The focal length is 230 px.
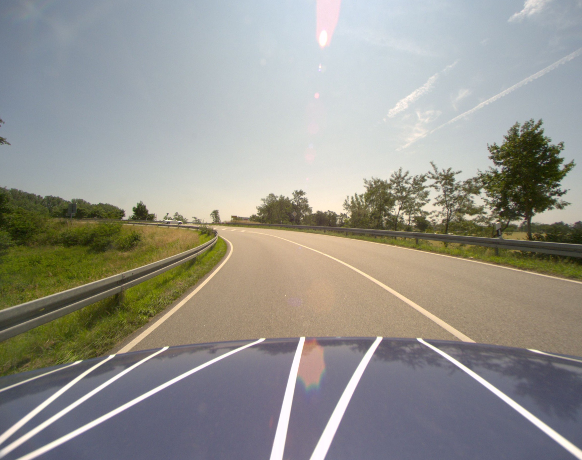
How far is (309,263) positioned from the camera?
8.62m

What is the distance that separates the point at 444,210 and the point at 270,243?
14.4 metres

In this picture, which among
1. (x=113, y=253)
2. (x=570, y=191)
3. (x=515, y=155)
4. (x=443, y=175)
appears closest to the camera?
(x=515, y=155)

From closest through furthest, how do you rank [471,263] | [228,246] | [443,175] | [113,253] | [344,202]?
[471,263], [228,246], [443,175], [344,202], [113,253]

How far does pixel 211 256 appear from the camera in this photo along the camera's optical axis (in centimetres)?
1042

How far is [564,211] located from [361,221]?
56.2ft

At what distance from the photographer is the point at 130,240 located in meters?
32.2

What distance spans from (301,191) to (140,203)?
6023cm

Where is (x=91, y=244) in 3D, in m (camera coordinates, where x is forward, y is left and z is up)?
(39.31, 32.53, -2.32)

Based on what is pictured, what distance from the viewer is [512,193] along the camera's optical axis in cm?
1001

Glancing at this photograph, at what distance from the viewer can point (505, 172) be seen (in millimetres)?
11273

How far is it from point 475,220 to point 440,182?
6228 mm

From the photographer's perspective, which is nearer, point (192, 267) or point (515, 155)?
point (192, 267)

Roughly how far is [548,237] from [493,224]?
3.04 meters

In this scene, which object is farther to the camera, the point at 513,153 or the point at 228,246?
the point at 228,246

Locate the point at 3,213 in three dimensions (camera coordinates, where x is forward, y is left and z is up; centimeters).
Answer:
(2597, 3059, 179)

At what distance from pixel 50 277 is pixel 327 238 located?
24.3 metres

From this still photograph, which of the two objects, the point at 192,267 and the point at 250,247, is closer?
the point at 192,267

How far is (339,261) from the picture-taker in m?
8.65

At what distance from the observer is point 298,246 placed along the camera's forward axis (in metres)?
13.9

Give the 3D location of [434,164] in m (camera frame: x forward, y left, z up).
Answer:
(17.44, -11.45, 5.23)

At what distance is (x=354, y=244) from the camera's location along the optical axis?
545 inches

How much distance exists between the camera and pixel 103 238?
37.0 m
